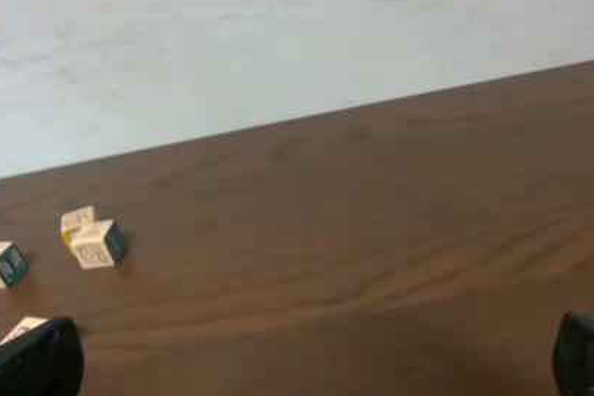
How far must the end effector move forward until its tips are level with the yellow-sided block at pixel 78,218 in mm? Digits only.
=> 307
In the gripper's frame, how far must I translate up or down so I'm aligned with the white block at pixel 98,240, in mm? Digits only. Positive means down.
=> 139
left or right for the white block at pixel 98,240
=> left
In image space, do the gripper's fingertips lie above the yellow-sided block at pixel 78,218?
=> no
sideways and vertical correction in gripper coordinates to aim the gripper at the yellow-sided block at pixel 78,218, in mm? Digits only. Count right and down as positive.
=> -210, 139
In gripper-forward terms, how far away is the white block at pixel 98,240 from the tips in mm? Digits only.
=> 268
